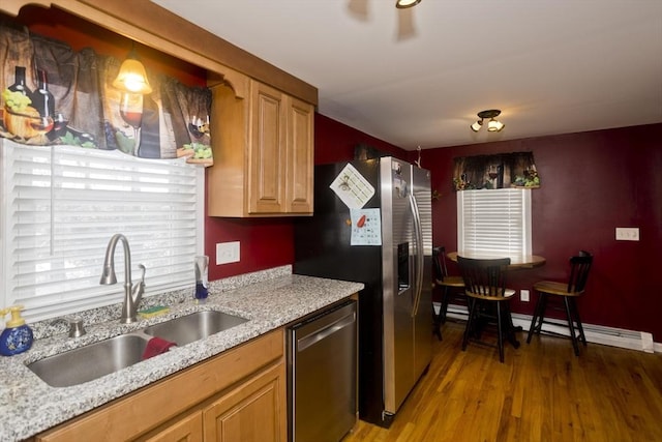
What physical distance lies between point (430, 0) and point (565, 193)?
3.29 metres

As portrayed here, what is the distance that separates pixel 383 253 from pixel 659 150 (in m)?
3.29

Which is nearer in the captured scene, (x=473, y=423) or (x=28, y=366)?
(x=28, y=366)

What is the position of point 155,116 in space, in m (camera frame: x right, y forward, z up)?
(-0.88, 1.65, 0.53)

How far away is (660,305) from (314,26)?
4149mm

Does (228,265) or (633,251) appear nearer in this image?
(228,265)

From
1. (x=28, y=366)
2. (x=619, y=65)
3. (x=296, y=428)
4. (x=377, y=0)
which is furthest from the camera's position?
(x=619, y=65)

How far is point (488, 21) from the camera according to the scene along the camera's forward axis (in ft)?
4.95

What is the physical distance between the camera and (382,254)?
210 cm

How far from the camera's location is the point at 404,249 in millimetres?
2281

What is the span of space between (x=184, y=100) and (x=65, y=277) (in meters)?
1.03

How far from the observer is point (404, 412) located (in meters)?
2.31

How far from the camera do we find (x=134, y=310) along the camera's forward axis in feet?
4.92

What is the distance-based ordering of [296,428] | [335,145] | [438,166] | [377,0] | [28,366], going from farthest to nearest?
1. [438,166]
2. [335,145]
3. [296,428]
4. [377,0]
5. [28,366]

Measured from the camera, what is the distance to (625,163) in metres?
3.42

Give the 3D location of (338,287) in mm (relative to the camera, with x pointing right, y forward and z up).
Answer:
(50, 2109, -426)

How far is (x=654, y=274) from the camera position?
10.8 ft

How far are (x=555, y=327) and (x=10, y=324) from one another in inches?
178

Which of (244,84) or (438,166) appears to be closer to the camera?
(244,84)

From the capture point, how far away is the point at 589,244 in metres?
3.60

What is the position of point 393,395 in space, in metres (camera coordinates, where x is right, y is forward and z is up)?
(0.41, 2.15, -1.15)

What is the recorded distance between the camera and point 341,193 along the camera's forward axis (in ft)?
7.40

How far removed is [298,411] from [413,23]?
1.97 meters
